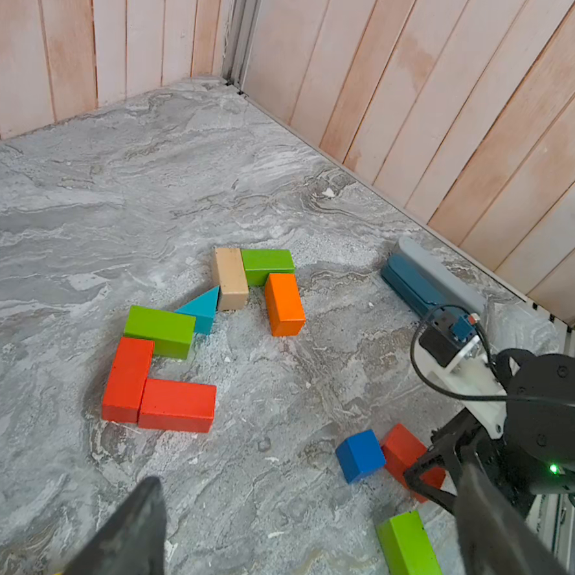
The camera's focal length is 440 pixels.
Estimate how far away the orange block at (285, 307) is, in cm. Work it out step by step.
Real size ≈ 6.5 cm
Edge pixels: (279, 273), (290, 335)
Size in the image = √((290 − 279)² + (335 − 273)²) = 63 px
Depth = focal length × real size ÷ size in the image = 440 × 6.5 ÷ 63 = 45.4 cm
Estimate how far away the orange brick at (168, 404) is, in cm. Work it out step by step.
Real size ≈ 6.0 cm
Edge pixels: (141, 402), (215, 410)
Size in the image = √((215 − 141)² + (410 − 402)²) = 74 px
Depth = focal length × real size ÷ size in the image = 440 × 6.0 ÷ 74 = 35.7 cm
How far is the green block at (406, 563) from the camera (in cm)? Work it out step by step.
Real size ≈ 3.8 cm
Edge pixels: (389, 569), (434, 555)
Size in the image = √((434 − 389)² + (569 − 555)²) = 47 px
Depth = focal length × real size ÷ size in the image = 440 × 3.8 ÷ 47 = 35.6 cm
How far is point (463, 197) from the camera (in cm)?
72.5
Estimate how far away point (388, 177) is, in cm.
77.7
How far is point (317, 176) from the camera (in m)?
0.68
